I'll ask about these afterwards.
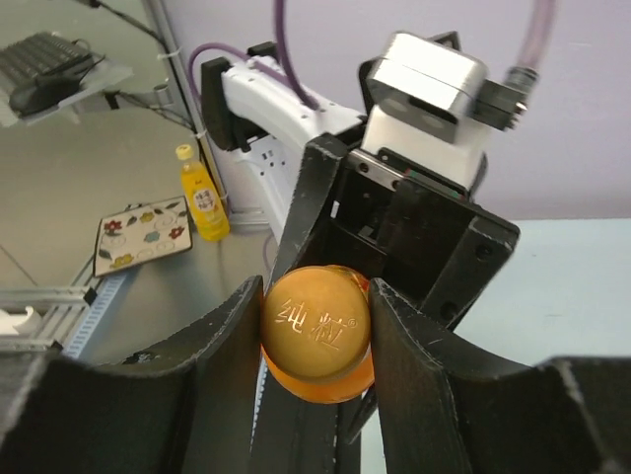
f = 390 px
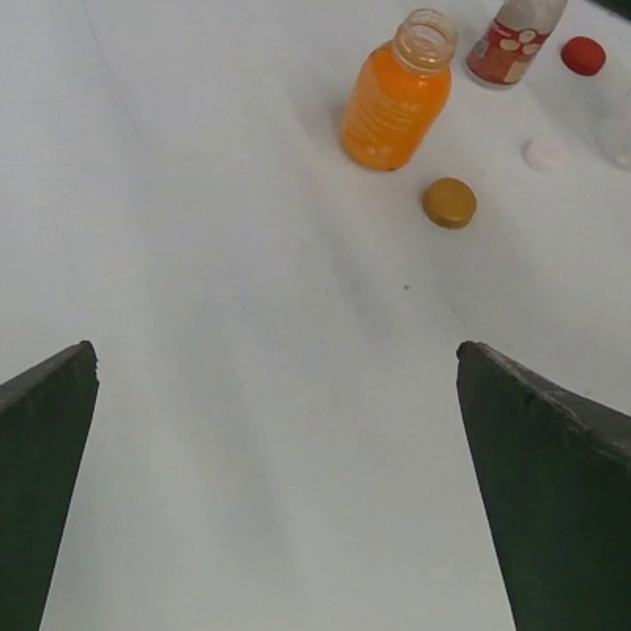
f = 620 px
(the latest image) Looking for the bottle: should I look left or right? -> Right
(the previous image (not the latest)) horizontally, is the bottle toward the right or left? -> Left
